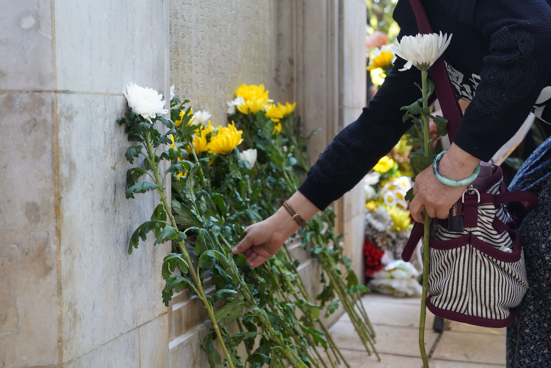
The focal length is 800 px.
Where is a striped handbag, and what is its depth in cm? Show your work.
Location: (478, 257)
Edge pixels: (464, 321), (496, 166)
Apparent size = sqrt((496 - 464)**2 + (321 - 166)**2) = 158 px
Physical size ~ 24.2 cm
Depth = focal length * physical size / apparent size = 800 * 24.2 / 158 = 122.5 cm
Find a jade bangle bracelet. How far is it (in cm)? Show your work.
Location: (449, 180)
Edge pixels: (432, 166), (474, 180)
Apparent size = sqrt((474 - 432)**2 + (180 - 166)**2) = 44 px
Physical size ~ 6.4 cm
Depth = focal length * physical size / apparent size = 800 * 6.4 / 44 = 116.4 cm
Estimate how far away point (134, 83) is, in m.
1.299
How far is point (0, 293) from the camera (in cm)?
115.1
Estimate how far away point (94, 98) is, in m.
1.218
